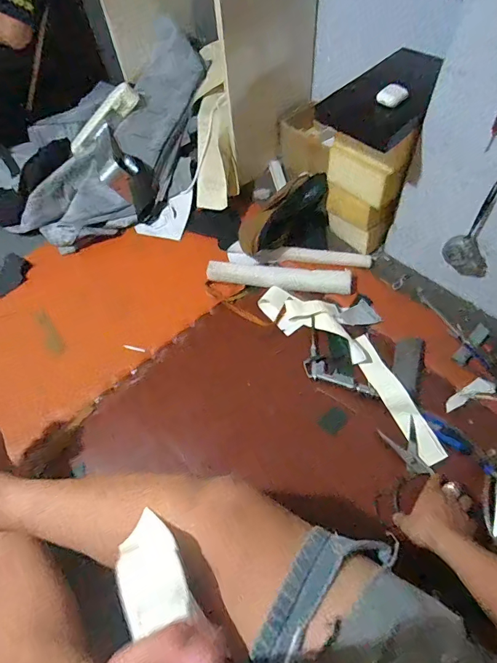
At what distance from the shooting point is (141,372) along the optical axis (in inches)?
34.56

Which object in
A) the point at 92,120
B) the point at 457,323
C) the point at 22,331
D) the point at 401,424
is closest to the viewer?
the point at 401,424

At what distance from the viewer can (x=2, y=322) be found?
3.264 ft

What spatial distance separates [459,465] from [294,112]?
3.224 ft

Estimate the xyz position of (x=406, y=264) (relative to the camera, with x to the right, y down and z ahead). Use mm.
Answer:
(379, -162, 965)

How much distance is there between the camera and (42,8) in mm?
1123

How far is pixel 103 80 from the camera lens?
1270 mm

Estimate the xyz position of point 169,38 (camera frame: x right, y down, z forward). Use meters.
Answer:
(-0.243, -0.902, 1.237)

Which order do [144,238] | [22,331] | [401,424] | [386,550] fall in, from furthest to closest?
[144,238] → [22,331] → [401,424] → [386,550]

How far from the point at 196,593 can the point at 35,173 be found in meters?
1.171

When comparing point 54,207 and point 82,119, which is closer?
point 54,207

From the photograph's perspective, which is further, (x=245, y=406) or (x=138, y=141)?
(x=138, y=141)

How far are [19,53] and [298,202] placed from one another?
949 mm

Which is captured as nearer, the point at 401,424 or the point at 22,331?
the point at 401,424

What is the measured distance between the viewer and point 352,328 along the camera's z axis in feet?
2.896

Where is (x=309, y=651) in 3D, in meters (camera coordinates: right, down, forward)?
(0.058, 0.306, 0.385)

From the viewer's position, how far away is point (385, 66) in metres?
0.840

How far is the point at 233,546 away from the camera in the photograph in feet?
1.456

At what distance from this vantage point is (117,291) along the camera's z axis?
102.1cm

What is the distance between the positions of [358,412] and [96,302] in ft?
2.217

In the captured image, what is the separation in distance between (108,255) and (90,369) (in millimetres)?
343

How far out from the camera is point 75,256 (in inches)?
42.36

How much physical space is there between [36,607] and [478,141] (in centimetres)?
93.9
